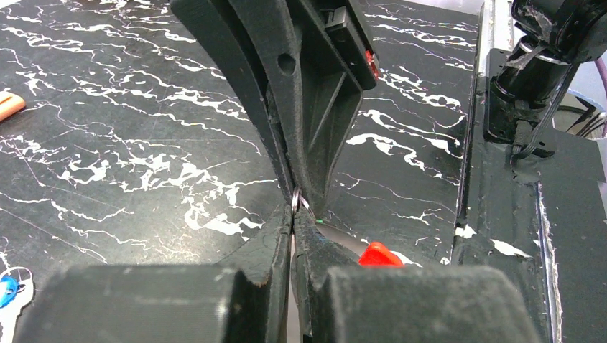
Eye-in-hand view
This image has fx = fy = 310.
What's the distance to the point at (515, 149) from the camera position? Around 32.7 cm
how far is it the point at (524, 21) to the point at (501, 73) Around 6.8 cm
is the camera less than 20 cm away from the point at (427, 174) No
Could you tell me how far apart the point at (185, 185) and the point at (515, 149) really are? Around 33.5 cm
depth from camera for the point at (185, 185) Around 28.0 cm
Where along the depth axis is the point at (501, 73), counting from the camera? Around 37.8 cm
